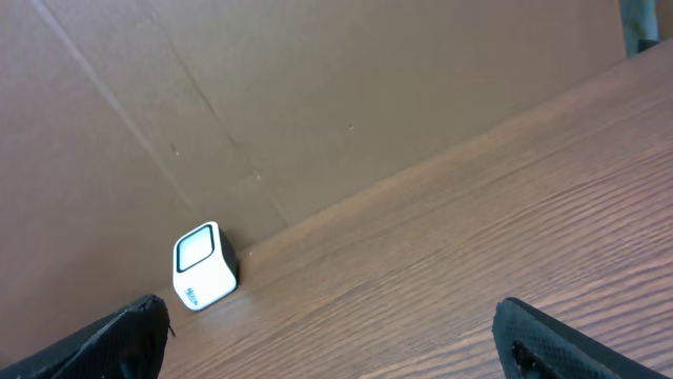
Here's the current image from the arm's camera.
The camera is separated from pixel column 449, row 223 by 426 millimetres.
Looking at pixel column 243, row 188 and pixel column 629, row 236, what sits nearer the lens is pixel column 629, row 236.
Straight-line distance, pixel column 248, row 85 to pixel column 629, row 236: 530 millimetres.
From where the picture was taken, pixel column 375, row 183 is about 641 millimetres away.
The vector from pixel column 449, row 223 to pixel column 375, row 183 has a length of 230 millimetres.
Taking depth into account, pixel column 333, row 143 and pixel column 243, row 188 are 189 millimetres apart.
